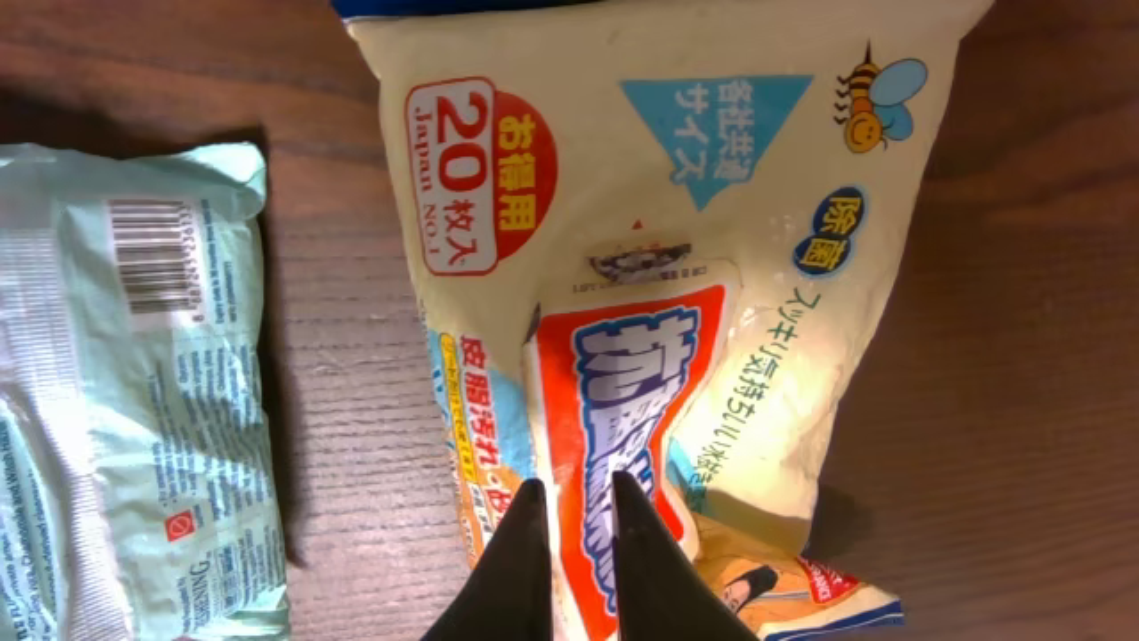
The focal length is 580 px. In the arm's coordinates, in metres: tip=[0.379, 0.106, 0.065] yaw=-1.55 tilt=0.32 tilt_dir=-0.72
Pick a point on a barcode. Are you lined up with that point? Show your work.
Barcode: pixel (152, 223)
Going straight down, the gripper lands at: (508, 391)
Error right in the image ≈ -0.076 m
Error up in the image ≈ 0.048 m
Image right, in the arm's axes = (cos(yaw), sin(yaw)) = (cos(-1.55), sin(-1.55)) = (0.021, -1.000)
Image up, in the arm's axes = (-sin(yaw), cos(yaw)) = (1.000, 0.021)
Move = error right × image right + error up × image up = -0.076 × (0.021, -1.000) + 0.048 × (1.000, 0.021) = (0.046, 0.077) m
New position = tip + move = (0.379, 0.106) + (0.046, 0.077) = (0.425, 0.183) m
Length of the move = √(0.046² + 0.077²) = 0.090 m
Lined up (within 0.02 m)? 0.090 ≥ 0.02, so no
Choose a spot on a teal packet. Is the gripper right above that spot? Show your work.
Teal packet: pixel (145, 543)
Going straight down, the gripper lands at: (508, 391)
Error right in the image ≈ -0.078 m
Error up in the image ≈ -0.016 m
Image right, in the arm's axes = (cos(yaw), sin(yaw)) = (cos(-1.55), sin(-1.55)) = (0.021, -1.000)
Image up, in the arm's axes = (-sin(yaw), cos(yaw)) = (1.000, 0.021)
Move = error right × image right + error up × image up = -0.078 × (0.021, -1.000) + (-0.016) × (1.000, 0.021) = (-0.018, 0.078) m
New position = tip + move = (0.379, 0.106) + (-0.018, 0.078) = (0.361, 0.184) m
Length of the move = √((-0.018)² + 0.078²) = 0.080 m
Lined up (within 0.02 m)? 0.080 ≥ 0.02, so no
